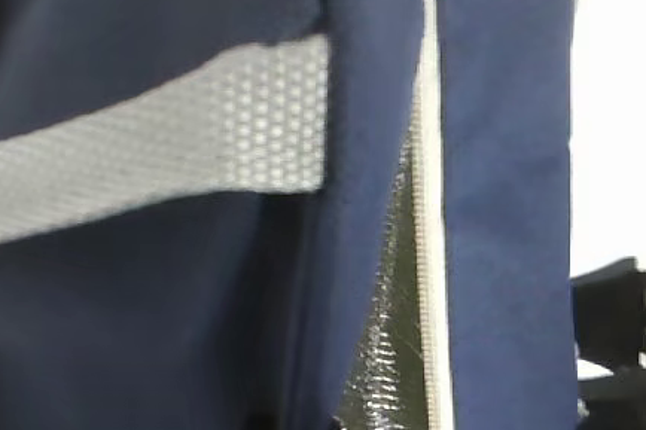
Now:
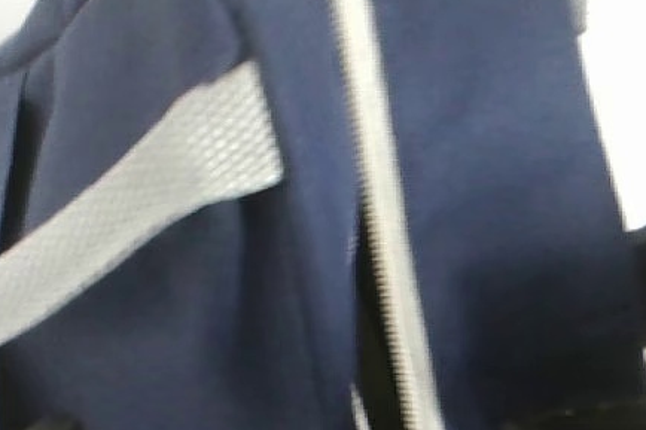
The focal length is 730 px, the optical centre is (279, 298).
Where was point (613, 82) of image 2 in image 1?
out of view
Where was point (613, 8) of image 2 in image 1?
out of view
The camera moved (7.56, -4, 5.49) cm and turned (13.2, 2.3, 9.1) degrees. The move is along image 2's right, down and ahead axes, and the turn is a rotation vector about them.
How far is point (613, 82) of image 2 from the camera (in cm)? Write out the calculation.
Match in image 1: out of view, so can't triangulate
Estimated depth ≈ 48.6 cm
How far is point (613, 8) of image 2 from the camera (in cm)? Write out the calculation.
Match in image 1: out of view, so can't triangulate
Estimated depth ≈ 50.0 cm
